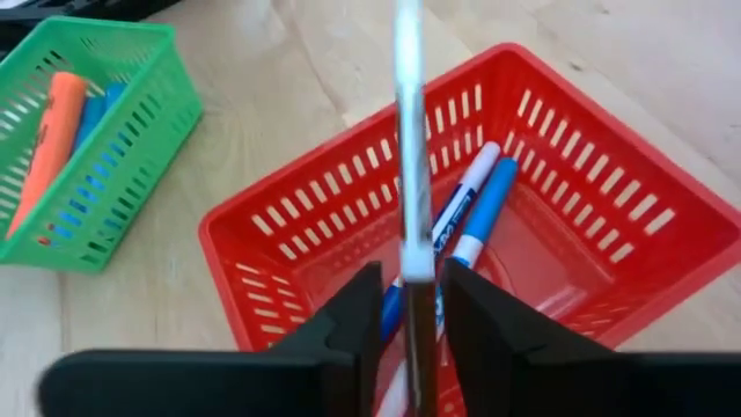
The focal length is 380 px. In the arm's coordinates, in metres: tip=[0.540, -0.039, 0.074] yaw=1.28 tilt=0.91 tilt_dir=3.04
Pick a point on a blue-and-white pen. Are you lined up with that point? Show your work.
Blue-and-white pen: at (461, 198)
Spot straight below the gripper: (429, 323)
Error right in the picture: about 0.020 m
Error up in the picture: about 0.050 m
Picture right, in the arm's axes = (cos(yaw), sin(yaw)) = (cos(1.28), sin(1.28)) = (0.287, 0.958)
Picture up, in the arm's axes = (-sin(yaw), cos(yaw)) = (-0.958, 0.287)
Move = error right * picture right + error up * picture up = 0.020 * (0.287, 0.958) + 0.050 * (-0.958, 0.287) = (-0.042, 0.034) m
Goal = tip + move = (0.540, -0.039) + (-0.042, 0.034) = (0.498, -0.005) m
Distance to move = sqrt((-0.042)^2 + 0.034^2) = 0.054 m
Lined up (within 0.02 m)? 0.054 >= 0.02, so no
